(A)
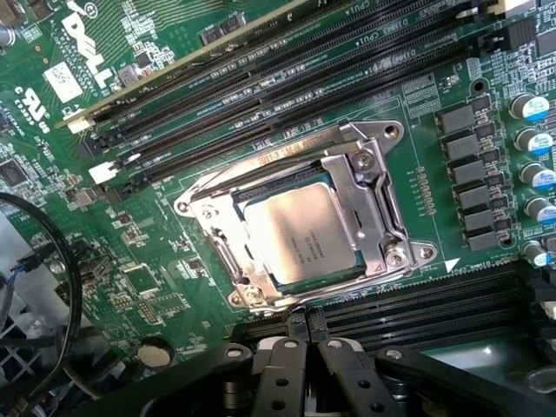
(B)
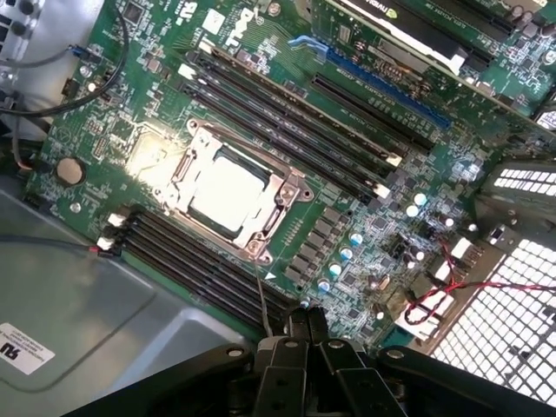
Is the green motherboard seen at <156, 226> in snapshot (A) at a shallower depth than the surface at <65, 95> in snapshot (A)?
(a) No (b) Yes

(a) No

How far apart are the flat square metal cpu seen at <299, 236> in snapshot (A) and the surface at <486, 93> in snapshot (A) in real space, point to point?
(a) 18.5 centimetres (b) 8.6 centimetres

(b) 8.6 centimetres

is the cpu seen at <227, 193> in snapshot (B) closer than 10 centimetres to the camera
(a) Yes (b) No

(b) No

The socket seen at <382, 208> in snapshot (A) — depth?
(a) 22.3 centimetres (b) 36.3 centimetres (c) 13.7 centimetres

(c) 13.7 centimetres

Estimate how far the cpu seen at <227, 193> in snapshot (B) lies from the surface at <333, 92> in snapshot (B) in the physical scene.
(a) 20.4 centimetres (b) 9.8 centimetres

(b) 9.8 centimetres

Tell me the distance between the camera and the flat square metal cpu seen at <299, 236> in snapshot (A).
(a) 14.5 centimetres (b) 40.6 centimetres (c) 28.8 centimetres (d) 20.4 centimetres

(a) 14.5 centimetres

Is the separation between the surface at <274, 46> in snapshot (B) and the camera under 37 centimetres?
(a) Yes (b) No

(a) Yes

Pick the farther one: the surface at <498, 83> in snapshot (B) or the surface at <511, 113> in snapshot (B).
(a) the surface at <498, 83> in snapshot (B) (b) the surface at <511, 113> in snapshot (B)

(a) the surface at <498, 83> in snapshot (B)

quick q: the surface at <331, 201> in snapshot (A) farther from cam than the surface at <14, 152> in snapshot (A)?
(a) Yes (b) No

(b) No

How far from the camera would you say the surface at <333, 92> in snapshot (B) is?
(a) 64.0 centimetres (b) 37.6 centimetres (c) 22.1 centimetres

(c) 22.1 centimetres

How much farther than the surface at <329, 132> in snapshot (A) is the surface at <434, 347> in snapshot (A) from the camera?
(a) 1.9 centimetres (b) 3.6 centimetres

(b) 3.6 centimetres

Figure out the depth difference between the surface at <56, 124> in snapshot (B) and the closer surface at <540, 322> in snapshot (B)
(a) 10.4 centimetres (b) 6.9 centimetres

(a) 10.4 centimetres

